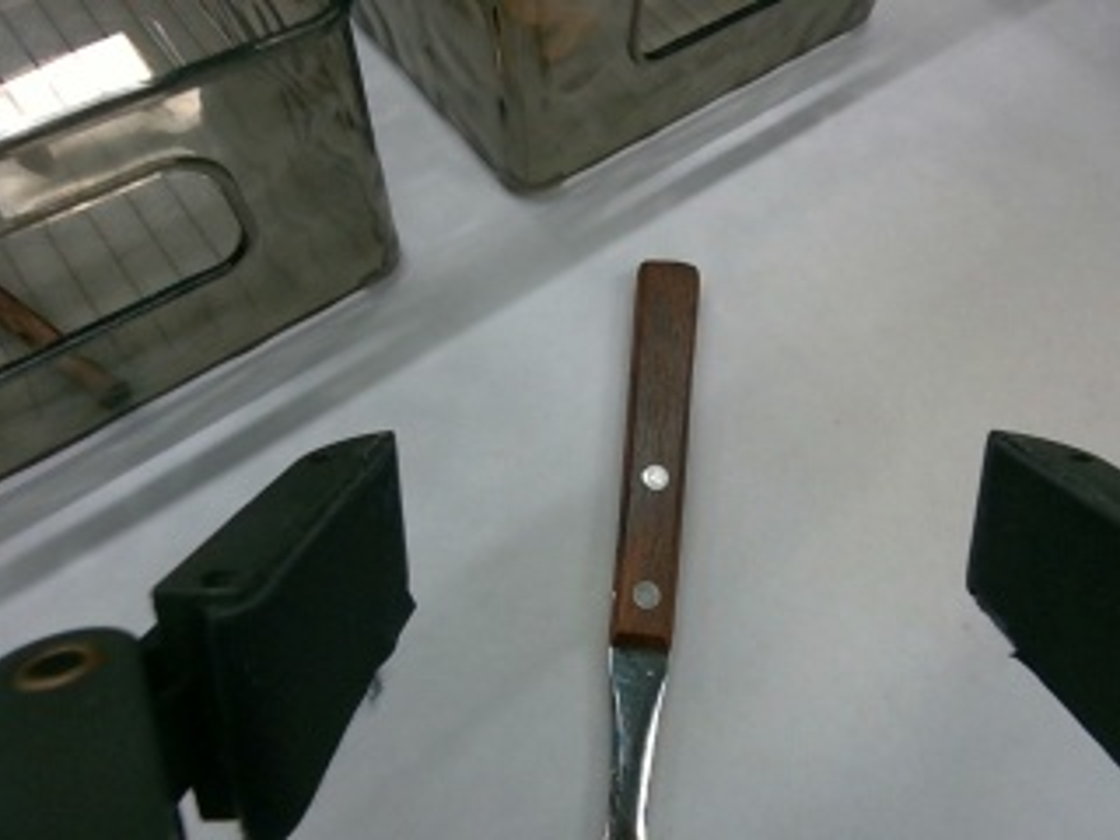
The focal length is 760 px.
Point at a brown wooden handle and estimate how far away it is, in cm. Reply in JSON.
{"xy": [659, 407], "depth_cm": 18.0}
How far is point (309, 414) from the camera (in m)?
0.18
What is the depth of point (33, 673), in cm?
6.1
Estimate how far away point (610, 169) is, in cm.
22.2
